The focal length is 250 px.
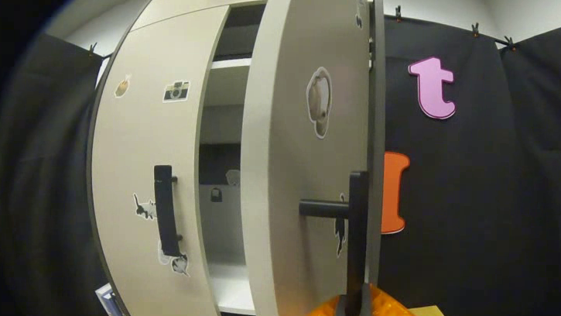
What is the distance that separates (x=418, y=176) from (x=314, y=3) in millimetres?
739

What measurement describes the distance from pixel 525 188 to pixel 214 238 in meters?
1.09

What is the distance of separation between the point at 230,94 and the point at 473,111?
81.6 centimetres

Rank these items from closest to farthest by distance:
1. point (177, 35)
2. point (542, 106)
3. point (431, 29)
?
1. point (177, 35)
2. point (542, 106)
3. point (431, 29)

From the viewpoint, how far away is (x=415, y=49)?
2.508 ft

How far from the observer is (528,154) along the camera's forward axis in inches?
22.67

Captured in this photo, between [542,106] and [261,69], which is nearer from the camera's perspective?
[261,69]

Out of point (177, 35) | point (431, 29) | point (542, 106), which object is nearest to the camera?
point (177, 35)

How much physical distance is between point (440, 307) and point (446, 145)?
722 mm

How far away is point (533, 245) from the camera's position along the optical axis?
0.49 metres

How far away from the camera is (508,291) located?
20.58 inches

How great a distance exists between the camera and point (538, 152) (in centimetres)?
53.6

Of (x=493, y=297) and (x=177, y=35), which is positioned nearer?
(x=177, y=35)

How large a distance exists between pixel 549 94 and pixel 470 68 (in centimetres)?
35.7

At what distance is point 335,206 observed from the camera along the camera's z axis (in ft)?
0.39

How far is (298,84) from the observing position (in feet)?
0.50

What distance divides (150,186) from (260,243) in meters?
0.28

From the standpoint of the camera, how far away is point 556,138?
0.46 m

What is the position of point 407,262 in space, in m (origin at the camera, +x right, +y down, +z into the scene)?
(0.426, 0.409, 0.701)

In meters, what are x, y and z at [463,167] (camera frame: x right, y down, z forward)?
(0.622, 0.020, 0.681)

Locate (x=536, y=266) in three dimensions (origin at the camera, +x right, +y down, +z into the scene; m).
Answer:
(0.916, 0.436, 0.448)

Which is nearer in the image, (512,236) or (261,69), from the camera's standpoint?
(261,69)

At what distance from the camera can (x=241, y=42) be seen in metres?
0.55
